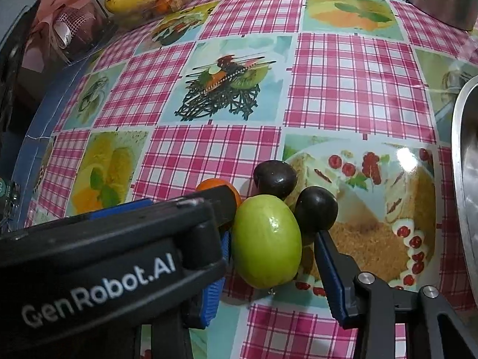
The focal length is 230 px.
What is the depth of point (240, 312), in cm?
12.3
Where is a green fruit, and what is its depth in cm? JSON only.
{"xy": [266, 246], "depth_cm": 10.1}
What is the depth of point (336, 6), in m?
0.206
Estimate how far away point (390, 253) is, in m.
0.119
